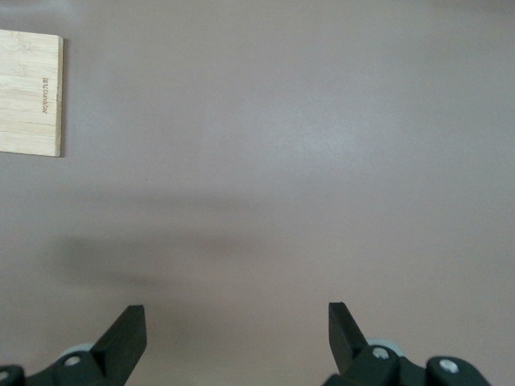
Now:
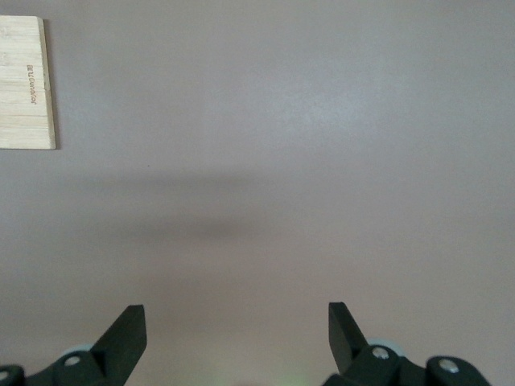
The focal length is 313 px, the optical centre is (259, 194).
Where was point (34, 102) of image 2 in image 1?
[45, 112]
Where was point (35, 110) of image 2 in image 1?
[44, 119]
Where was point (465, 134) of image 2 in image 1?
[445, 173]
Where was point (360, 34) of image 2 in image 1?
[353, 74]
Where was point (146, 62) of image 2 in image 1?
[153, 83]
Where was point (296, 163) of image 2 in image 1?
[286, 188]
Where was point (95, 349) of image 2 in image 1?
on the gripper
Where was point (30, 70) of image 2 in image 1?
[45, 82]
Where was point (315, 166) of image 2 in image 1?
[304, 192]
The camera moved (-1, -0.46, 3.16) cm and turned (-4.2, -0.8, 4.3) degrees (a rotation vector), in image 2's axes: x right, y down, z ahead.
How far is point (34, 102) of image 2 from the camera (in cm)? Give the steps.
In image 1: (45, 112)
Lens distortion: small
Corrected for the turn = (45, 112) rotated by (4.2, 0.8, -4.3) degrees = (41, 104)
Shift in x = 41 - 34 = 7 px, too small to triangulate
Estimated depth: about 58.1 cm
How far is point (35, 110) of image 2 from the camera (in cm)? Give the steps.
In image 1: (44, 119)
Lens distortion: small
Corrected for the turn = (44, 119) rotated by (4.2, 0.8, -4.3) degrees = (41, 112)
Shift in x = 41 - 35 = 6 px, too small to triangulate
Estimated depth: about 58.4 cm
